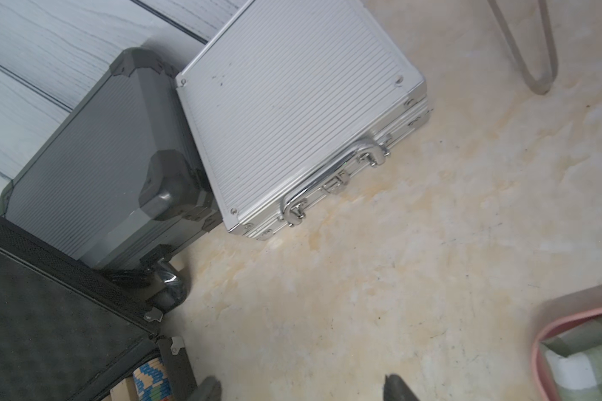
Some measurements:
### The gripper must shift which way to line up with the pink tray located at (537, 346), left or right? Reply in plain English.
The pink tray located at (537, 346) is positioned to the gripper's right.

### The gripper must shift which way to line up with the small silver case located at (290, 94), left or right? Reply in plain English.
The small silver case located at (290, 94) is positioned to the gripper's left.

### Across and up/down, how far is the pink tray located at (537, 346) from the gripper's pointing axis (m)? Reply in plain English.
In the end effector's frame, pointing the fingers straight at the pink tray located at (537, 346) calls for a shift of 0.159 m right and 0.077 m down.

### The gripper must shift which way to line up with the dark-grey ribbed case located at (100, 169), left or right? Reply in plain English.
The dark-grey ribbed case located at (100, 169) is positioned to the gripper's left.

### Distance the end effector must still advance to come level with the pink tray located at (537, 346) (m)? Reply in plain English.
The gripper's remaining advance to be level with the pink tray located at (537, 346) is 0.077 m.

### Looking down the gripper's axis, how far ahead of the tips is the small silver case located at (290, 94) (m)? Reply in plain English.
Along where the gripper points, the separation between its tips and the small silver case located at (290, 94) is 0.224 m.

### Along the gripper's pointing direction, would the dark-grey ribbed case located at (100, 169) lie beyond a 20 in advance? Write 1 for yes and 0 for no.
0

